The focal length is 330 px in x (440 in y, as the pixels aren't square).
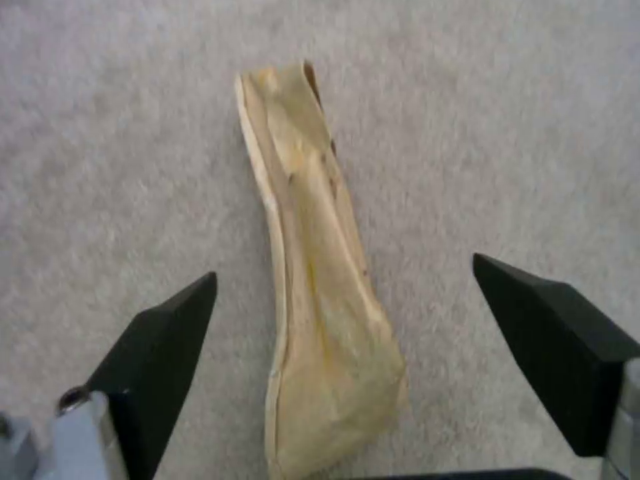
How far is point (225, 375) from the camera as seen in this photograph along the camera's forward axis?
176mm

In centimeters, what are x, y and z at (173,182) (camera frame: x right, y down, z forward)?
(-9.5, -2.6, 21.4)

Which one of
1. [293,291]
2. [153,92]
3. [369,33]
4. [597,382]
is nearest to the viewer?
[597,382]

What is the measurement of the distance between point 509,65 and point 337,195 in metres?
0.231

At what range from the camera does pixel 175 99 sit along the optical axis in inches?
9.37

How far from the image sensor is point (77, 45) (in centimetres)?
24.6

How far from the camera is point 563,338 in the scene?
84mm

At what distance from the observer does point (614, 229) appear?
0.796 feet

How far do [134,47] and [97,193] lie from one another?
0.334ft

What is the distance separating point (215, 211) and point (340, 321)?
4.29 inches

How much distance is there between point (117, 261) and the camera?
0.191 metres

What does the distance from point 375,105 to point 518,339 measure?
0.614ft

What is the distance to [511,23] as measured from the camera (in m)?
0.319

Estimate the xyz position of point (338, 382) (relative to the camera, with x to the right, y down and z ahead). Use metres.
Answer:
(0.008, 0.047, 0.140)

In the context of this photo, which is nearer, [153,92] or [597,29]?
[153,92]

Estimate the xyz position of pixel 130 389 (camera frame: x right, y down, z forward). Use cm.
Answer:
(-4.2, 2.6, 7.3)

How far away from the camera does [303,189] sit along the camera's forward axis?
16.2 cm

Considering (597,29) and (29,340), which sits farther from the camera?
(597,29)

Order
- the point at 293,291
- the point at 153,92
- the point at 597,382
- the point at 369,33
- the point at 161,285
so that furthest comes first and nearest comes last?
1. the point at 369,33
2. the point at 153,92
3. the point at 161,285
4. the point at 293,291
5. the point at 597,382

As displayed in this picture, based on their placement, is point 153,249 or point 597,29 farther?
point 597,29

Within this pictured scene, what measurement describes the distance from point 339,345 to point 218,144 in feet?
0.471

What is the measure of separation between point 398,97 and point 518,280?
18.8 cm

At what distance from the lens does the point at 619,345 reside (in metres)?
0.076
